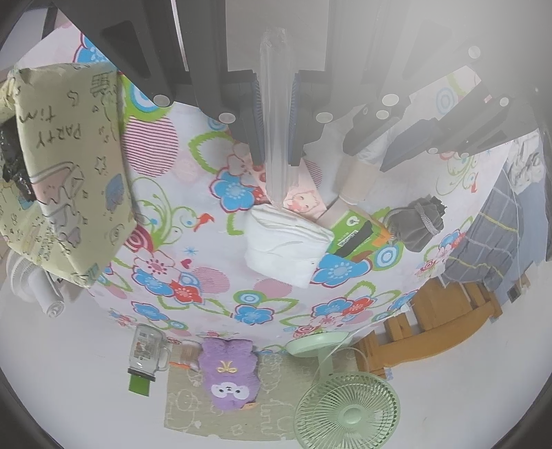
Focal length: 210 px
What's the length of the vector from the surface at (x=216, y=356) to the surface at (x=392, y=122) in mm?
511 millimetres
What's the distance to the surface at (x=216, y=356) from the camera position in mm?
383 millimetres
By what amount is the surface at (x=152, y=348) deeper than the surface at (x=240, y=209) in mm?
167 millimetres
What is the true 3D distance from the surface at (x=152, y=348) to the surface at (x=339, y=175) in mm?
530 millimetres
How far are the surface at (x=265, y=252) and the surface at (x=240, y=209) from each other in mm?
46 millimetres
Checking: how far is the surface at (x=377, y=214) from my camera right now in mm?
208 millimetres
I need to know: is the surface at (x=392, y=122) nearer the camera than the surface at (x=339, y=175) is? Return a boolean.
true
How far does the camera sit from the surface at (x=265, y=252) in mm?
187 millimetres
